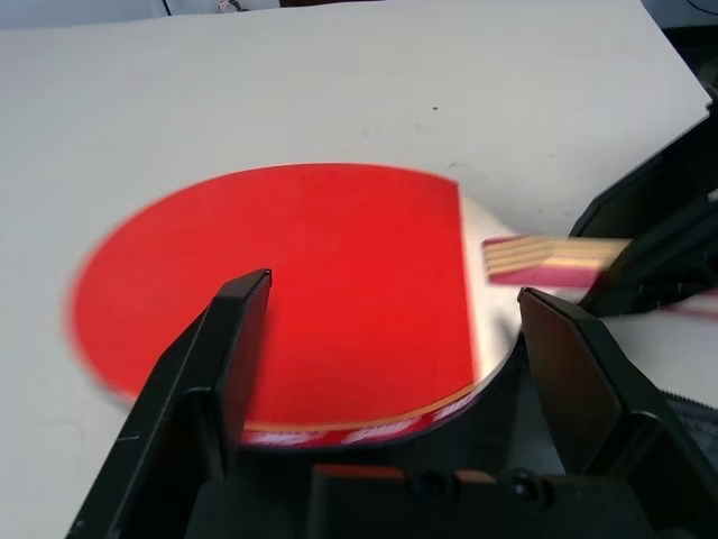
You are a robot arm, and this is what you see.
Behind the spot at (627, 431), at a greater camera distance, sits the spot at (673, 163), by 0.077 meters.
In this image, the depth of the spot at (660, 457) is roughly 0.075 meters.
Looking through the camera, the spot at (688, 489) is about 0.069 meters away.
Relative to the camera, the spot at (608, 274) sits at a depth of 0.145 meters.
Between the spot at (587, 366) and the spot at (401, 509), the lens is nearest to the spot at (401, 509).
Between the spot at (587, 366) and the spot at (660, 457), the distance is 0.020 meters.
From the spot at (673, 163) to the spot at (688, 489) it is 0.128 meters.
